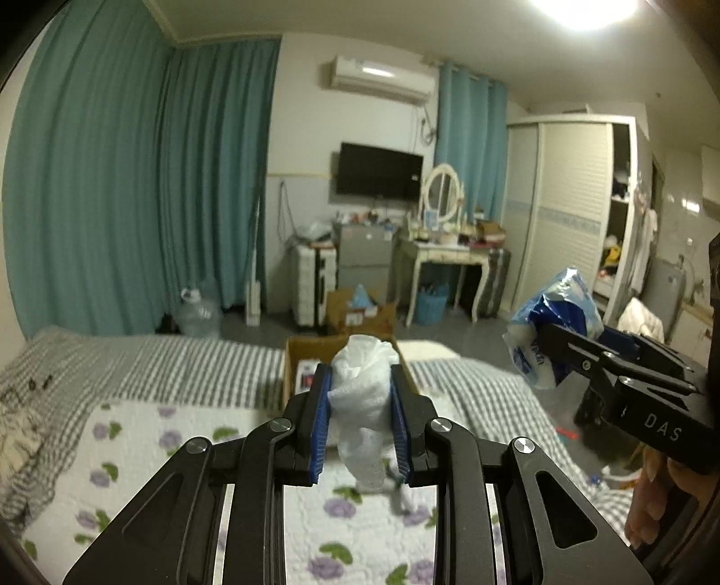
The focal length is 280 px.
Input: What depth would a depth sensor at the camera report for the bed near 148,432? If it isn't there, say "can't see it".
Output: 0.35 m
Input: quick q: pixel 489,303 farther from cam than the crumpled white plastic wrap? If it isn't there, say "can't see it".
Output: yes
